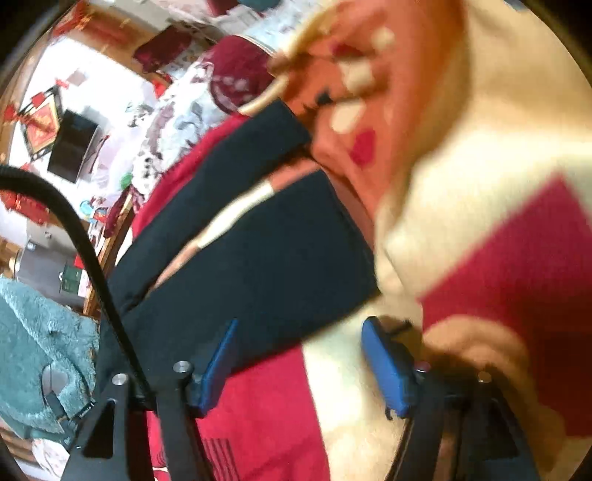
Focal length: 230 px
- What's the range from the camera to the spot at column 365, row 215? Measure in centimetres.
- Approximately 14.5 cm.
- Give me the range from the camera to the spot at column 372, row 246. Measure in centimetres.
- Approximately 13.5 cm.
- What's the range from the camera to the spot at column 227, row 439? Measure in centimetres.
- Approximately 13.5 cm.
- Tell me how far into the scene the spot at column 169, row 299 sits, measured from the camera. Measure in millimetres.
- Approximately 206 mm.
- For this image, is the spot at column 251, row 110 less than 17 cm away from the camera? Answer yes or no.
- No.
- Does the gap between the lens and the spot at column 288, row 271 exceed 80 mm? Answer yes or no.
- Yes.
